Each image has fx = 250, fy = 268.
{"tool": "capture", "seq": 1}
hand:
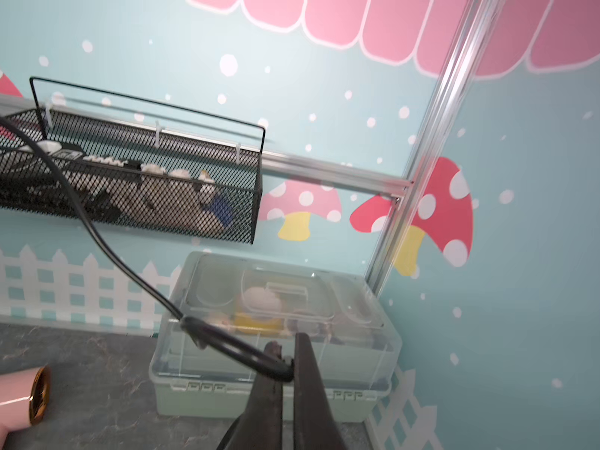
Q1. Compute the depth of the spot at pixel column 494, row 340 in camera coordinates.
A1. 35.7 centimeters.

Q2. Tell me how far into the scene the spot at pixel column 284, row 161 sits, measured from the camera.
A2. 46.9 centimeters.

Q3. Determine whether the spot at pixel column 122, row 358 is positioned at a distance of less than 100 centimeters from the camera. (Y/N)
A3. Y.

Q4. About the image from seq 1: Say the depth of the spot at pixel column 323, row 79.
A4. 45.7 centimeters.

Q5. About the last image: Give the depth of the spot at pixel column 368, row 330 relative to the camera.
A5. 45.3 centimeters.

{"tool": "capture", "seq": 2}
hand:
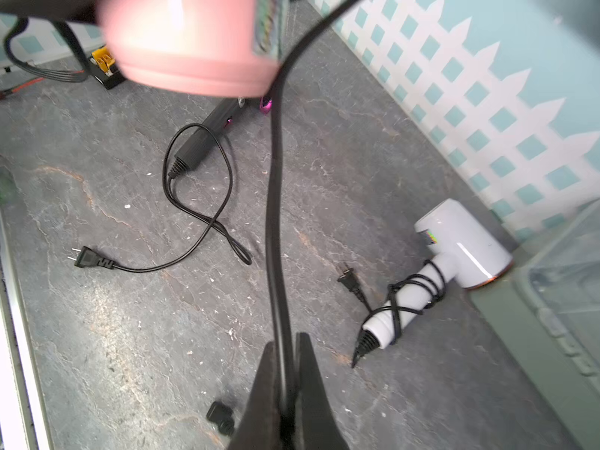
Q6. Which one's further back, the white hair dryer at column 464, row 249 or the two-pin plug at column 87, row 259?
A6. The white hair dryer.

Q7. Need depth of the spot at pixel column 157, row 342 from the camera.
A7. 31.6 centimeters.

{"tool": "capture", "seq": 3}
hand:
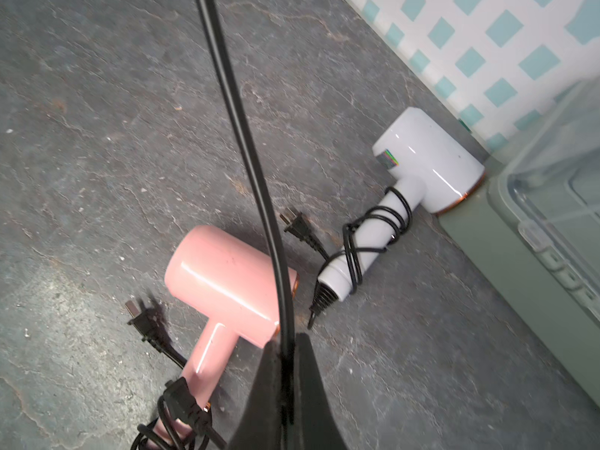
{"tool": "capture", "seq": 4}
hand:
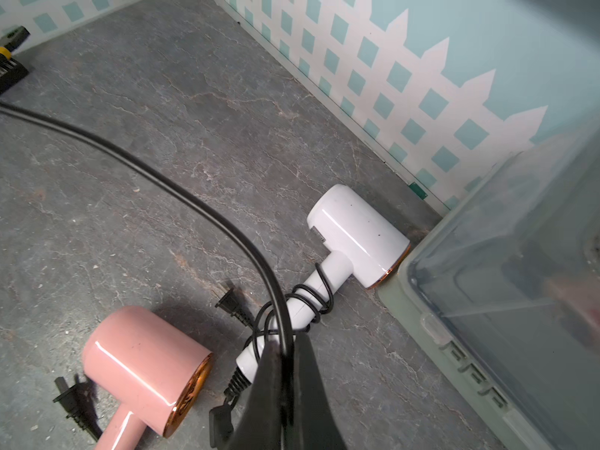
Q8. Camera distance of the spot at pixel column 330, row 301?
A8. 28.8 centimeters.

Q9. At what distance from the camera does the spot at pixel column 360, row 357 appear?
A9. 31.7 centimeters.

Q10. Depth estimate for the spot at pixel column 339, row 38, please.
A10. 39.6 centimeters.

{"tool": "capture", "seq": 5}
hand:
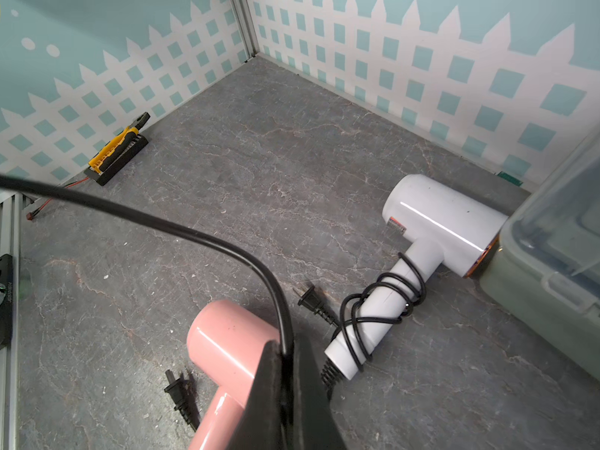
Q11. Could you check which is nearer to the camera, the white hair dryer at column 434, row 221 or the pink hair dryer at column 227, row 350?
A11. The pink hair dryer.

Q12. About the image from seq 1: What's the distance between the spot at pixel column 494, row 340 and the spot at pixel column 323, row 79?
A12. 45.6 centimeters.

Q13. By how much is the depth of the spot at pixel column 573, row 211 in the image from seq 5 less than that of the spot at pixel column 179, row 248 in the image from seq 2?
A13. 17.6 centimeters.

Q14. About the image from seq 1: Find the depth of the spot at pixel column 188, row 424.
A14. 43.6 centimeters.

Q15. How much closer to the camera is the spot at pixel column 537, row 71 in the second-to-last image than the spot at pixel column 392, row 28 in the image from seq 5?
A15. 15.1 centimeters.

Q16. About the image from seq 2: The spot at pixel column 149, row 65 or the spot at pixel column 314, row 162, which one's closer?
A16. The spot at pixel column 149, row 65.

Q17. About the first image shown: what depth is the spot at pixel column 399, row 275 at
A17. 55.8 centimeters.

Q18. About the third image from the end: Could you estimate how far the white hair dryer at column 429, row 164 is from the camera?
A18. 29.9 centimeters.

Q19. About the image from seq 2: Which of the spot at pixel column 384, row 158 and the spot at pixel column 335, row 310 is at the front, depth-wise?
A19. The spot at pixel column 335, row 310.

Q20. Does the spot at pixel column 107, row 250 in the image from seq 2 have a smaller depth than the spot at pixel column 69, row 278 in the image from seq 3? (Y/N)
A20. N.

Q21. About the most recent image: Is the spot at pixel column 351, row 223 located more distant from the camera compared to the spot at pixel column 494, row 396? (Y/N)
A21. Y.

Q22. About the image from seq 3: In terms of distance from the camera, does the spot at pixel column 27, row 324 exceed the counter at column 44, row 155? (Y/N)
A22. N.

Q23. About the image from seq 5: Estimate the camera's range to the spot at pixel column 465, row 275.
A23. 28.4 centimeters.

